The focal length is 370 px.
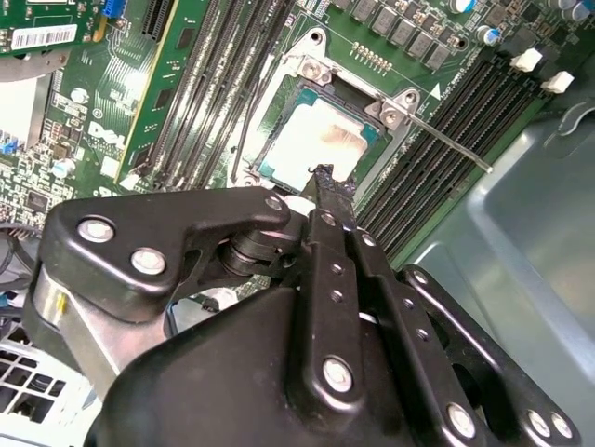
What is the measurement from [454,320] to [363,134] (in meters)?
0.113

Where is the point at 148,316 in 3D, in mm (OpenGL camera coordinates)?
(-28, -18, -69)

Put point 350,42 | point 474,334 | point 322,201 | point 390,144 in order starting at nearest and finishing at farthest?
point 474,334 → point 322,201 → point 350,42 → point 390,144

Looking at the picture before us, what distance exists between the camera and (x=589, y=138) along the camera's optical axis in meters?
0.162

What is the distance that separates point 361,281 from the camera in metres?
0.108

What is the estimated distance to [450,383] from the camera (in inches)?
2.89

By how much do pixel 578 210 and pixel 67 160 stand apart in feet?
0.840

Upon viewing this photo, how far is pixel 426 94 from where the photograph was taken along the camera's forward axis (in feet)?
0.608

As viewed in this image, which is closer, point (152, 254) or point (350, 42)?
point (152, 254)

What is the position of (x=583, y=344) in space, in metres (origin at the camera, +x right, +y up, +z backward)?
(0.100, -0.043, -0.127)

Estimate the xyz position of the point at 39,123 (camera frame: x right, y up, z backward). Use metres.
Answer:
(-0.136, 0.052, -0.194)

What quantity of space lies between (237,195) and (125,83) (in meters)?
0.122

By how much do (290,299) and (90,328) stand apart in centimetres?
4.0

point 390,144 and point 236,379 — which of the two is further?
point 390,144

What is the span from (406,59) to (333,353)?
158 millimetres

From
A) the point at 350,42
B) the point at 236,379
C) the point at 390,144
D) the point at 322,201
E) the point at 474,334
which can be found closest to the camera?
the point at 236,379

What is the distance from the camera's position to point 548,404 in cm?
8.8

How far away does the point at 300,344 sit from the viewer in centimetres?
6.7

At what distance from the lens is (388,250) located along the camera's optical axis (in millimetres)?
235

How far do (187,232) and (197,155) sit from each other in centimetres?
12.8

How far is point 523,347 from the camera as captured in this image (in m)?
0.145

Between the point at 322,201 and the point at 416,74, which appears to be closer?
the point at 322,201

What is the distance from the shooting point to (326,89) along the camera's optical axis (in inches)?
7.19
